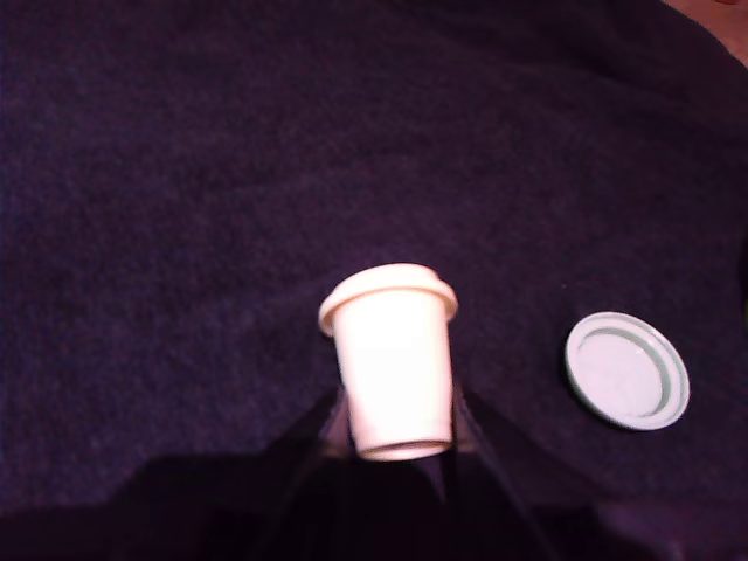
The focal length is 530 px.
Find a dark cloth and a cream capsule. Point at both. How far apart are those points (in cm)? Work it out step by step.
Dark cloth: pixel (175, 177), depth ≈ 17.9 cm
Cream capsule: pixel (392, 364), depth ≈ 11.6 cm
Difference across the image ≈ 9.0 cm
Depth difference = 17.9 − 11.6 = 6.3 cm
Straight-line distance = √(difference across the image² + depth difference²) = √(9.0² + 6.3²) = 11.0 cm
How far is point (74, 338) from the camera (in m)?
0.139
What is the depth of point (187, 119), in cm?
19.8
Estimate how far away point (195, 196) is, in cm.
17.6
